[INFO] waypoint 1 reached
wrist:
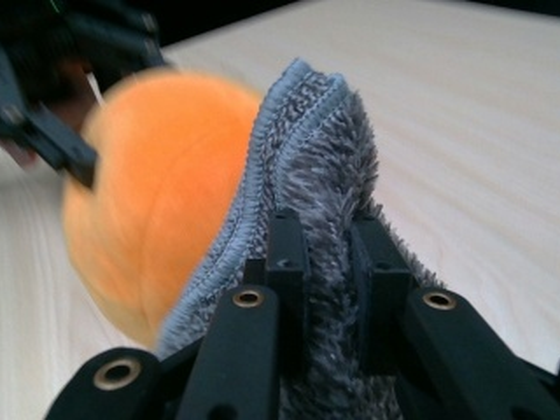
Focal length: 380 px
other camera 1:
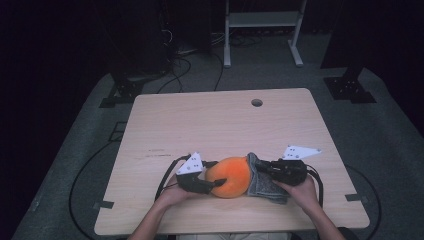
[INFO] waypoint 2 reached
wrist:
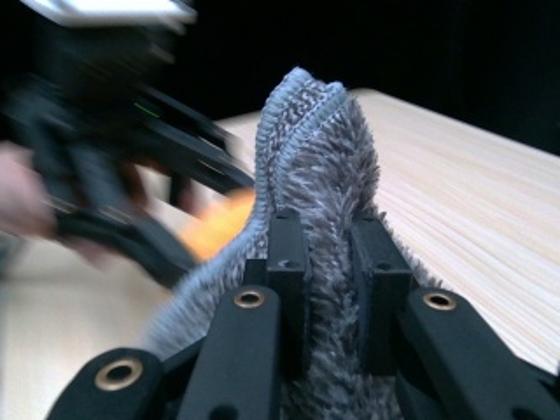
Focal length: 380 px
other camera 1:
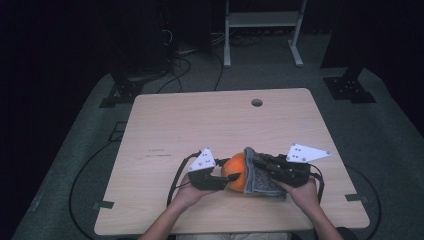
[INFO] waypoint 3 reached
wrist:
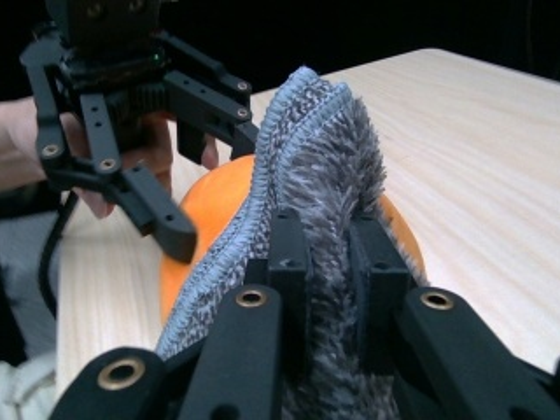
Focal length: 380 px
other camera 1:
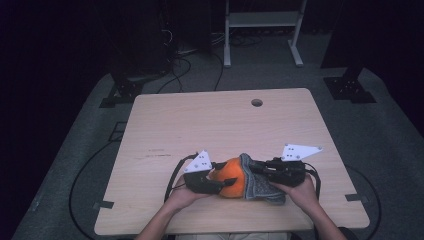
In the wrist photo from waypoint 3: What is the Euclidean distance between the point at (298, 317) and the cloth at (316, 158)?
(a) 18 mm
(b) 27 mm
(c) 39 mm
c
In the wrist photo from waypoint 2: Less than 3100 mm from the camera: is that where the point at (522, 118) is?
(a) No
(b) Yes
b
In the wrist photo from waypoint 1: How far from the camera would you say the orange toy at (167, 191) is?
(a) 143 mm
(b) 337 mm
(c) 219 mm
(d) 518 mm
a
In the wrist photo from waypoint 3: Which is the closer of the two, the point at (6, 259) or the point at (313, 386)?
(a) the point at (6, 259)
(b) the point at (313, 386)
b
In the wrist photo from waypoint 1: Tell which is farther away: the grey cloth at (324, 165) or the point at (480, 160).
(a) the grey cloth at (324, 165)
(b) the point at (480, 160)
b
